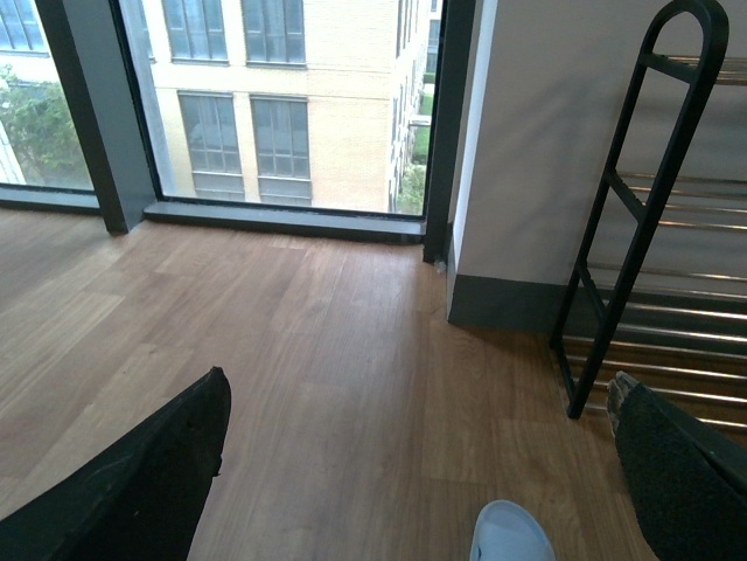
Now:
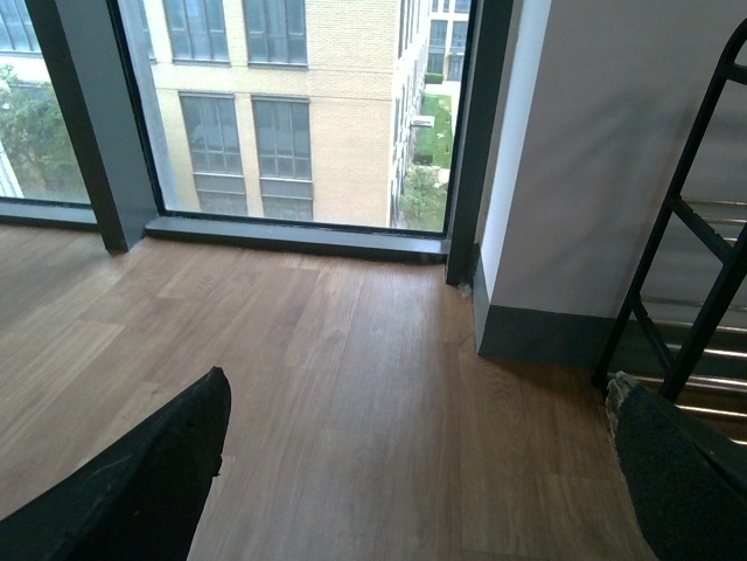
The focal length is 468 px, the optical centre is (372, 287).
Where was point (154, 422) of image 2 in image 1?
on the gripper
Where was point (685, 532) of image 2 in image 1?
on the gripper
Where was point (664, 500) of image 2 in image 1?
on the gripper
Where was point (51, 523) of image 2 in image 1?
on the gripper
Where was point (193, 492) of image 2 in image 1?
on the gripper
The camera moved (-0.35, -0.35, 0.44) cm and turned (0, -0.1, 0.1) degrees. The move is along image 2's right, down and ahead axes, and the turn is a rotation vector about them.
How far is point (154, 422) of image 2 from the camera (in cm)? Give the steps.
In image 1: it moves with the camera, so can't triangulate
Estimated depth: about 7.9 cm
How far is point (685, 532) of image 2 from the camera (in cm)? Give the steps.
In image 1: it moves with the camera, so can't triangulate
Estimated depth: about 7.6 cm
